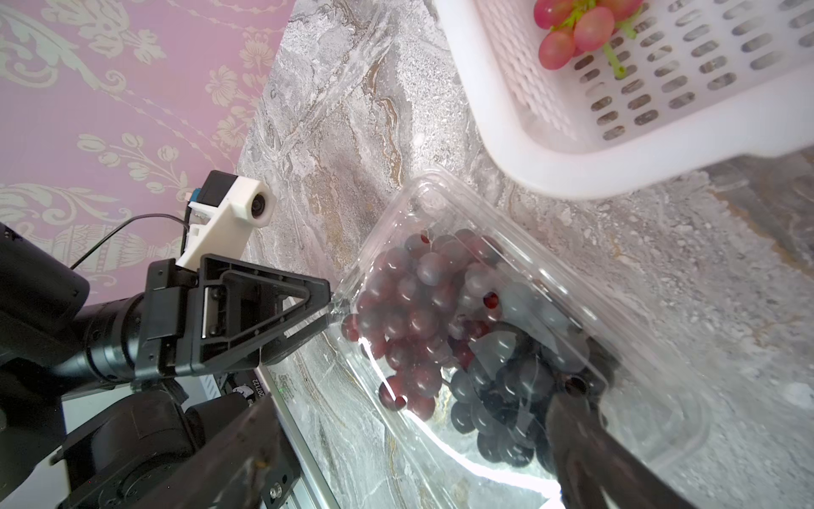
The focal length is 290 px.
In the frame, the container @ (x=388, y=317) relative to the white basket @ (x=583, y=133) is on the left.
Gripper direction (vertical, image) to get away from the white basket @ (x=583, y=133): down.
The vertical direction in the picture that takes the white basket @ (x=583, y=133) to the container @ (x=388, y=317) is down.
